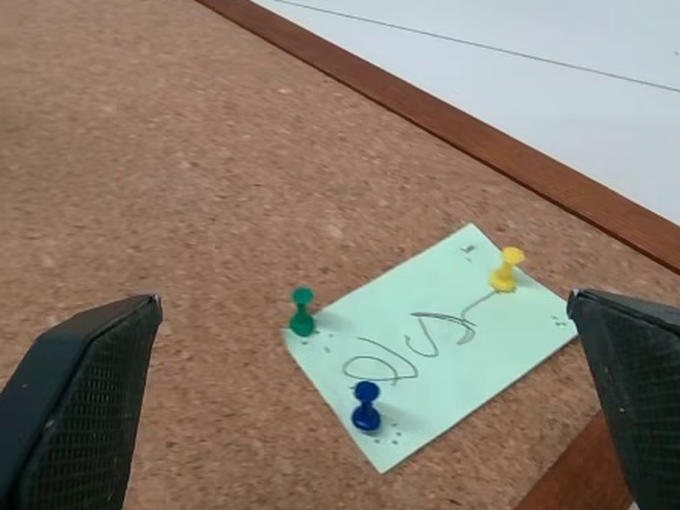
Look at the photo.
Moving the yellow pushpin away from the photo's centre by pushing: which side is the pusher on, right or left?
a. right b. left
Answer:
b.
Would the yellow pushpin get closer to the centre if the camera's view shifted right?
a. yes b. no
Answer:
a.
